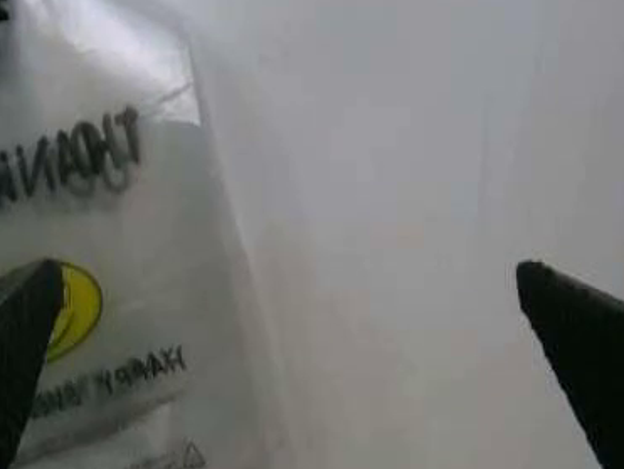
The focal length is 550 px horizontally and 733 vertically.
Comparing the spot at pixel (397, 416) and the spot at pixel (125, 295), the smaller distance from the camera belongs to the spot at pixel (125, 295).
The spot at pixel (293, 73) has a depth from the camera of 424 millimeters.
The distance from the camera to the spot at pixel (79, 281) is 407 millimeters.
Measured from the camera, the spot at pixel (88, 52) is 375 millimeters away.
